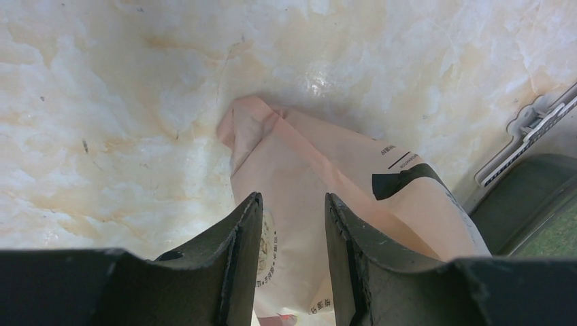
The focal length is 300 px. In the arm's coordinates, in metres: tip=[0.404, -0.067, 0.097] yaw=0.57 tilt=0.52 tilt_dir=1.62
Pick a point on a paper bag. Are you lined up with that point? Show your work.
Paper bag: at (303, 159)
Spot straight below the gripper: (280, 176)
Gap right in the image: about 0.014 m
Gap up in the image: about 0.010 m
Image right, in the arm's axes = (cos(yaw), sin(yaw)) = (cos(0.57), sin(0.57)) = (0.842, 0.540)
Image up, in the arm's axes = (-sin(yaw), cos(yaw)) = (-0.540, 0.842)
Move = gap right * image right + gap up * image up = 0.014 * (0.842, 0.540) + 0.010 * (-0.540, 0.842) = (0.006, 0.016) m
Goal = tip + move = (0.404, -0.067) + (0.006, 0.016) = (0.410, -0.051) m
Distance to move = sqrt(0.006^2 + 0.016^2) = 0.017 m
Lined up (within 0.02 m)? 0.017 < 0.02, so yes
